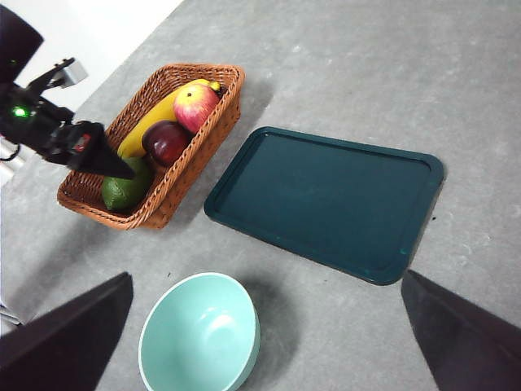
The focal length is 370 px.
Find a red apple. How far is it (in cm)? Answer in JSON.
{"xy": [195, 105], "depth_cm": 52.2}
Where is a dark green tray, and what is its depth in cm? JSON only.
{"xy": [326, 203], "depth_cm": 43.3}
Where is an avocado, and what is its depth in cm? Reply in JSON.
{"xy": [122, 191], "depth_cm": 49.7}
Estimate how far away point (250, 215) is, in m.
0.46
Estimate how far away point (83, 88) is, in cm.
80.1
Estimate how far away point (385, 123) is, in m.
0.47
